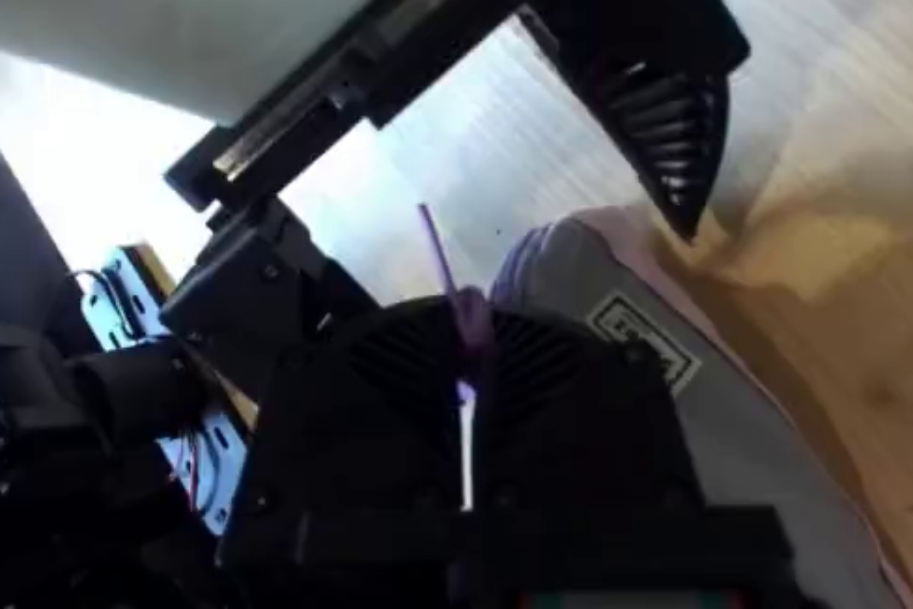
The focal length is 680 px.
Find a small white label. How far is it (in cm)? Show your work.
Position in the image: (620, 320)
Edges: (600, 304), (687, 380)
Size in the image = √((687 − 600)² + (380 − 304)²) = 116 px
Physical size ≈ 4.0 cm
Distance = focal length × physical size ÷ size in the image = 680 × 4.0 ÷ 116 = 23.4 cm
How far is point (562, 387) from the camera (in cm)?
14.0
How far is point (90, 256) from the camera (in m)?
0.50
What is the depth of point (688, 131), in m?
0.20
